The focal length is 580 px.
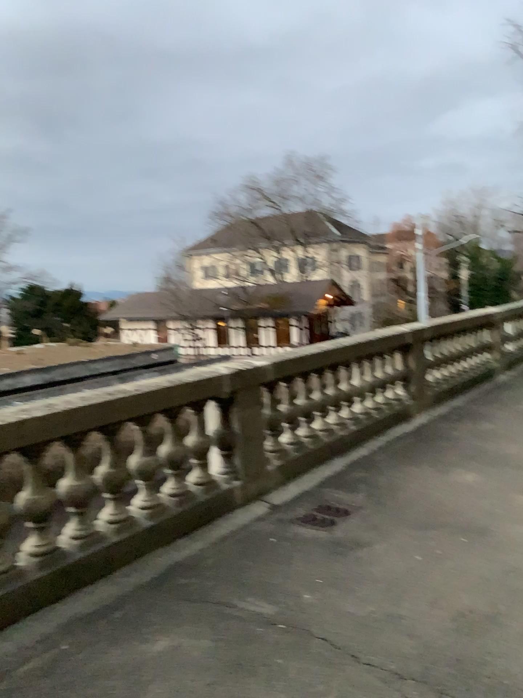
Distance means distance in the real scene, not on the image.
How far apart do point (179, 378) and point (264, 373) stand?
859mm

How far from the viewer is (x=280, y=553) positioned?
362 cm

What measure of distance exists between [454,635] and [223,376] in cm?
226

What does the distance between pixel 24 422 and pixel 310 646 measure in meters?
1.80

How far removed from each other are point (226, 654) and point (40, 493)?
1.32 meters

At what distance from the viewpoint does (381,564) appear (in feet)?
10.9

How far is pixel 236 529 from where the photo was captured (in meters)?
4.08

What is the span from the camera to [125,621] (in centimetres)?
296

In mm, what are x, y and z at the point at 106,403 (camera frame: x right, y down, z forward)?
(-912, 368, 3412)

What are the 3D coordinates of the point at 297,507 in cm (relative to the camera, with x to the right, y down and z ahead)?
(28, 128, 446)

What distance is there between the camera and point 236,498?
441 centimetres

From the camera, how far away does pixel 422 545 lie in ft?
11.6

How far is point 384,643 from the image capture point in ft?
8.39

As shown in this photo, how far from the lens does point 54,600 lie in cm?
318

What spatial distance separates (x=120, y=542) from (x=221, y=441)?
42.8 inches

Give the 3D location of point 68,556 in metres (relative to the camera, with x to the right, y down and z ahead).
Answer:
(-1.10, 1.23, 3.30)

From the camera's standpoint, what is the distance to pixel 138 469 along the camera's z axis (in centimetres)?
369
